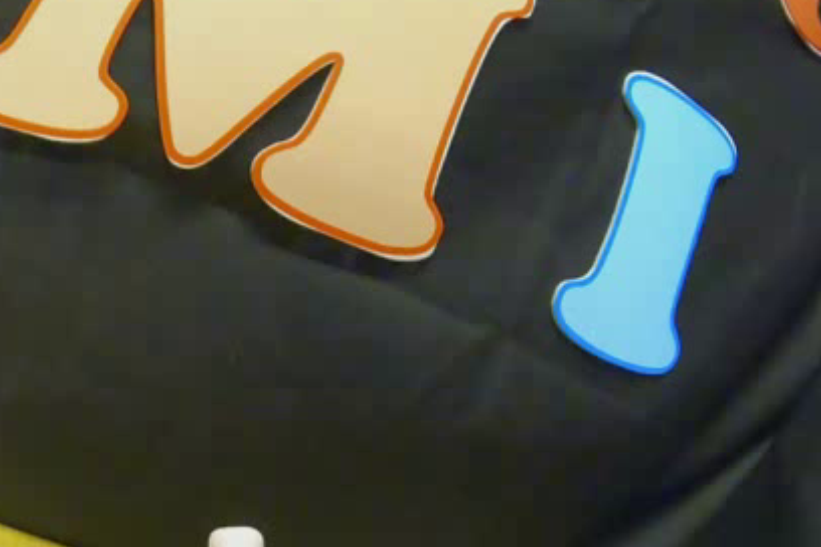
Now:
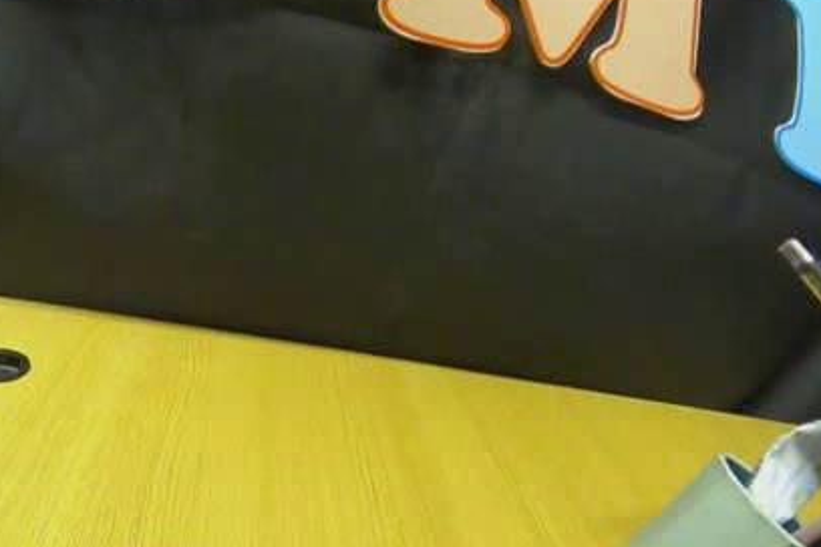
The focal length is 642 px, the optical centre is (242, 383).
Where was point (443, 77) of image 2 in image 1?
[31, 175]
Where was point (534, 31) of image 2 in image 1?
[164, 116]
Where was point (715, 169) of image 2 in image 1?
[443, 334]
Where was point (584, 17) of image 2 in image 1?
[255, 100]
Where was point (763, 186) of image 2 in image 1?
[519, 361]
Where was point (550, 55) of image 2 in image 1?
[183, 151]
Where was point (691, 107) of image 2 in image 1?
[416, 243]
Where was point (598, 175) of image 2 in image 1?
[241, 323]
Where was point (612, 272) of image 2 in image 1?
[256, 452]
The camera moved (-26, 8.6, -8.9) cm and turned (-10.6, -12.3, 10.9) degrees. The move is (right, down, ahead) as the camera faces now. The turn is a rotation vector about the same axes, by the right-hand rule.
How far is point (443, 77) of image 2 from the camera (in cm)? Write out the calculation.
Match in image 1: (31, 175)
Lens distortion: too large to triangulate
Estimated depth ≈ 46.3 cm
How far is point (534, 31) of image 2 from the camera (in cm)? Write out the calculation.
Match in image 1: (164, 116)
Lens distortion: too large to triangulate
Estimated depth ≈ 43.0 cm
